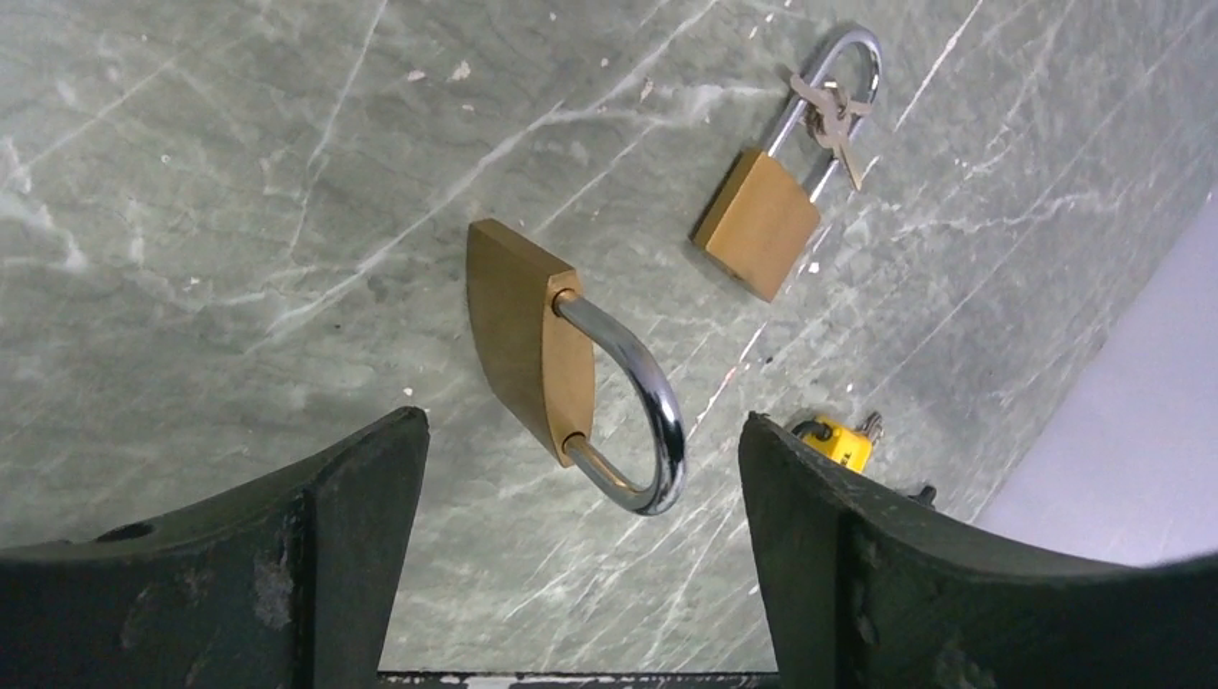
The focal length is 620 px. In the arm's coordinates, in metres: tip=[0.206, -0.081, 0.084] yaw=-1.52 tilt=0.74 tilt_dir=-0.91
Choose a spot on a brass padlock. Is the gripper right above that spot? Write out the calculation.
Brass padlock: pixel (539, 326)
Spot straight below the gripper: (448, 309)
Gap right in the picture ~ 0.008 m
Gap up in the picture ~ 0.010 m (measured in the arm's xy plane; from this camera angle, the point appears below the landing spot)
Picture right, in the arm's axes = (cos(yaw), sin(yaw)) = (cos(-1.52), sin(-1.52)) = (0.051, -0.999)
Picture up, in the arm's axes = (-sin(yaw), cos(yaw)) = (0.999, 0.051)
Move = gap right * picture right + gap up * picture up = 0.008 * (0.051, -0.999) + 0.010 * (0.999, 0.051) = (0.010, -0.007) m
Target = tip + move = (0.206, -0.081) + (0.010, -0.007) = (0.216, -0.088) m
Distance to move = sqrt(0.010**2 + (-0.007)**2) = 0.012 m
Lined up (within 0.02 m)? 0.012 < 0.02, so yes
